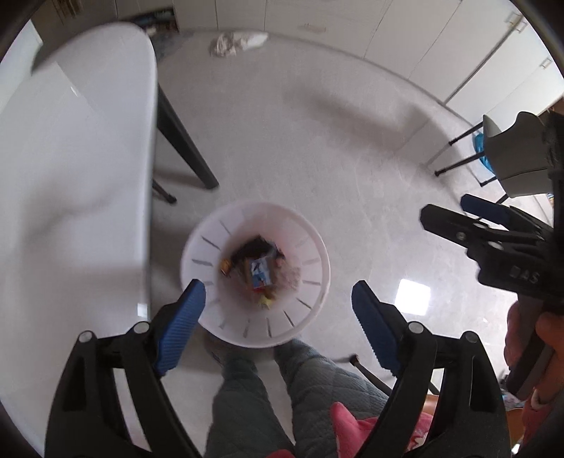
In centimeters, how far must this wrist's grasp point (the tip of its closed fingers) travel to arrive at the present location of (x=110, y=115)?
23.1

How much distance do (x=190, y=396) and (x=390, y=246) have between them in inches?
45.89

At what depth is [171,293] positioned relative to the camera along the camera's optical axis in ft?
2.624

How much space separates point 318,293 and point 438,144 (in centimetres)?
142.4

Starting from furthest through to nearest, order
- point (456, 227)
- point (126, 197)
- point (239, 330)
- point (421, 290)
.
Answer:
point (421, 290) → point (239, 330) → point (126, 197) → point (456, 227)

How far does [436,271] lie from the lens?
0.909 meters

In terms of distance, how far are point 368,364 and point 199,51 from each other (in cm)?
217.1

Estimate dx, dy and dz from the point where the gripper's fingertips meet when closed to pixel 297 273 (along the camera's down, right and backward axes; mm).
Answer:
(62, 43, -359)

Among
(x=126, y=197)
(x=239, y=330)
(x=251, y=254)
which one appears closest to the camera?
(x=126, y=197)

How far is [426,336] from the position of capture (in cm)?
6.3

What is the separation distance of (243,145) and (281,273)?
685 millimetres

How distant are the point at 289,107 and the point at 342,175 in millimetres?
461

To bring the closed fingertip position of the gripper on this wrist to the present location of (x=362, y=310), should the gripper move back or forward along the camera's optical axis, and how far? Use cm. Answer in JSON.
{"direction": "back", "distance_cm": 3.2}

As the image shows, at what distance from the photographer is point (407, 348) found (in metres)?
0.064

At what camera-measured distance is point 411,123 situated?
1.088 m

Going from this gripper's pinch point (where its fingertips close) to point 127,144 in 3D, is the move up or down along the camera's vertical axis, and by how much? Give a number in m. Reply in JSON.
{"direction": "up", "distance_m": 0.108}

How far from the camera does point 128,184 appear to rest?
0.448ft

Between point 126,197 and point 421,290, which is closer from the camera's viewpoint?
point 126,197

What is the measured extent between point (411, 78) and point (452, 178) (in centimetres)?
83.6

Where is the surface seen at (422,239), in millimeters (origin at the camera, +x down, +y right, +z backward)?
(44, 734, -934)

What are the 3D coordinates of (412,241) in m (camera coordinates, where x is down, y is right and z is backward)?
(0.054, 0.661, -0.927)

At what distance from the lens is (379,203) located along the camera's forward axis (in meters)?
0.948

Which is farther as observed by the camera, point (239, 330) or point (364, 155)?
point (364, 155)

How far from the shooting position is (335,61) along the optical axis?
114.2cm

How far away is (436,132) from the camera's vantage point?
1103 mm

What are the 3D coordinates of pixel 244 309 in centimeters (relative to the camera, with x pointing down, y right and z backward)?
(18.0, -7.9, -47.0)

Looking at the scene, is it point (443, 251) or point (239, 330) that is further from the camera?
point (443, 251)
